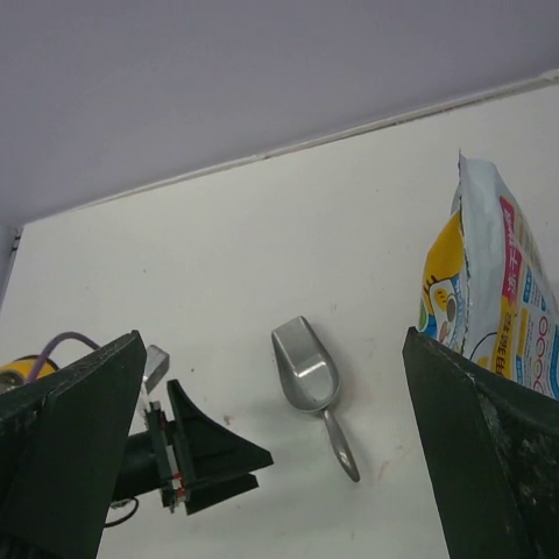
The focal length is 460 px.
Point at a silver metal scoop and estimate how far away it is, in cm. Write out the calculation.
Location: (308, 373)
Edge pixels: (283, 325), (359, 478)
Size in the image = sqrt((359 - 283)^2 + (478 - 325)^2) = 171 px
Real size ≈ 23.6 cm
Distance = focal length * real size / size in the image = 460 * 23.6 / 171 = 63.5 cm
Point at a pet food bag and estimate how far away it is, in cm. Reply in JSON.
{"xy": [489, 308], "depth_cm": 33.4}
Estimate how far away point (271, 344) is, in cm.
69.6
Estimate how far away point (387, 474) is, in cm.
56.6
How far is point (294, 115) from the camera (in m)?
0.810
